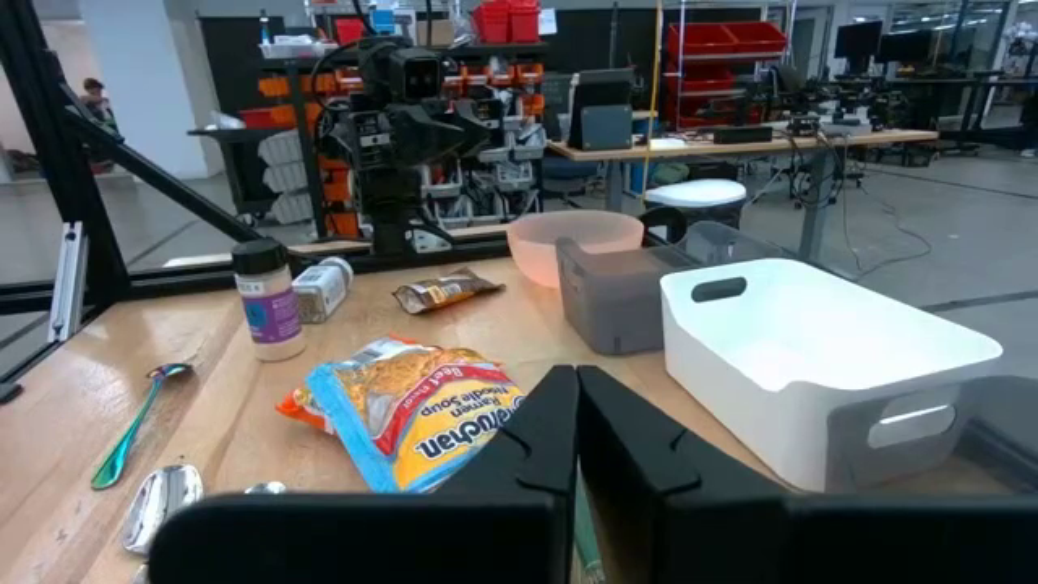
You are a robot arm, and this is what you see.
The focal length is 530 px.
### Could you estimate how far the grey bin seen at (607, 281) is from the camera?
46.5 centimeters.

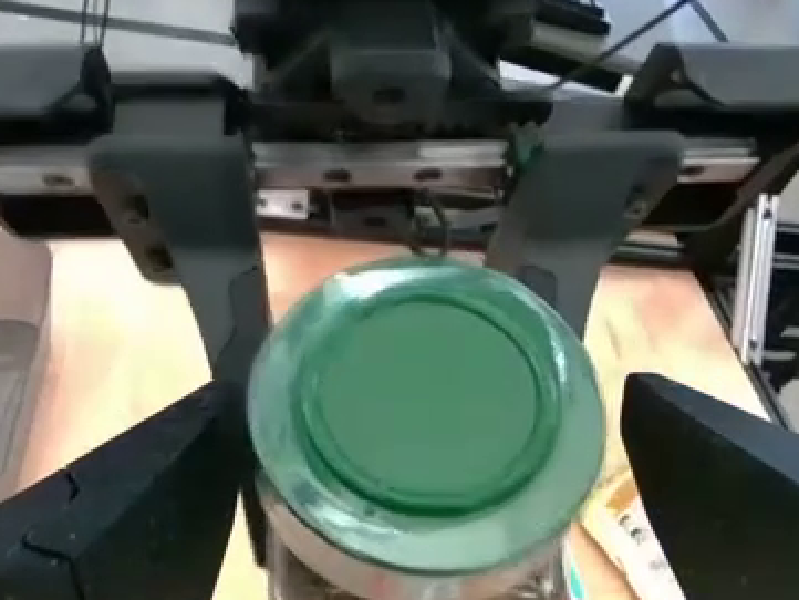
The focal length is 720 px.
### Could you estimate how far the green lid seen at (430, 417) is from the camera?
8.7 centimeters.

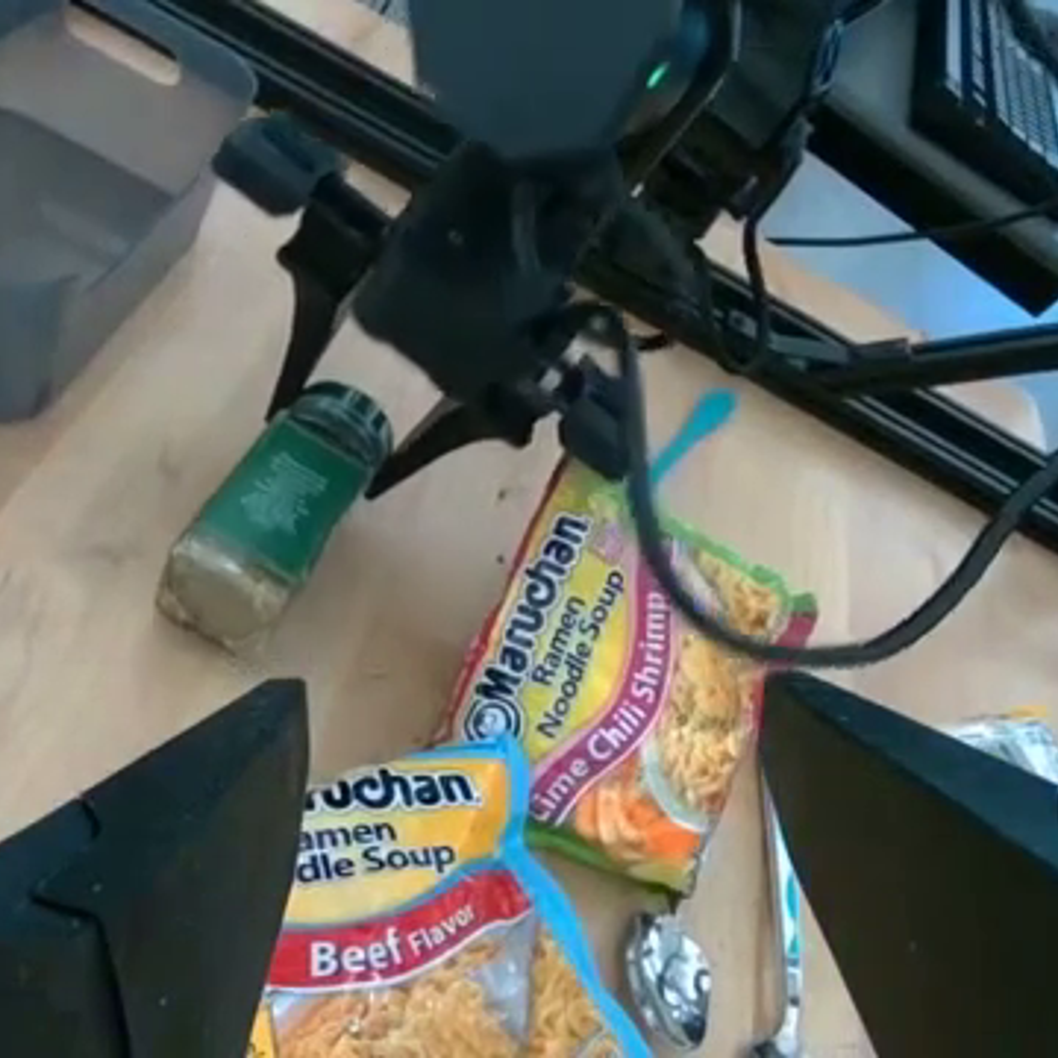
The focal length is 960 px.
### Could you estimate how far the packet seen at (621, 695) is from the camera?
34.7 centimeters.

